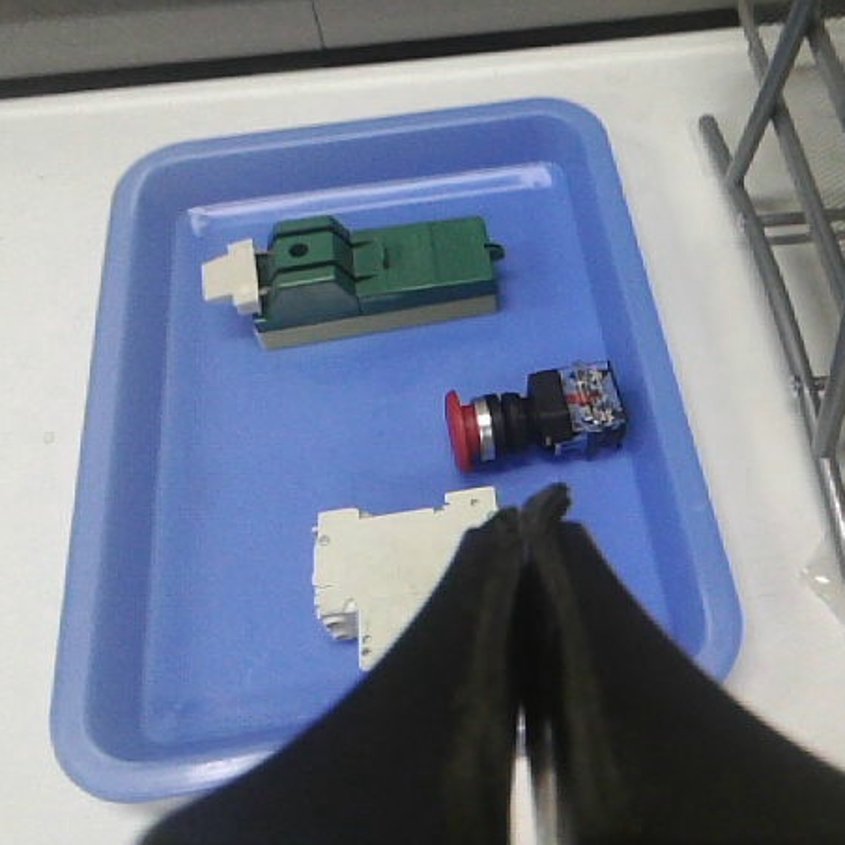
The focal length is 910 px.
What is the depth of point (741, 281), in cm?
46.7
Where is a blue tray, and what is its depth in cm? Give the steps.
Location: (195, 658)
Endpoints: (78, 491), (670, 363)
Apparent size = √((670 − 78)² + (491 − 363)²) = 606 px
Real size ≈ 25.8 cm
Distance = focal length × real size ÷ apparent size = 910 × 25.8 ÷ 606 = 38.7 cm
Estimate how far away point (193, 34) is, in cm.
53.7
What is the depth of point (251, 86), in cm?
55.1
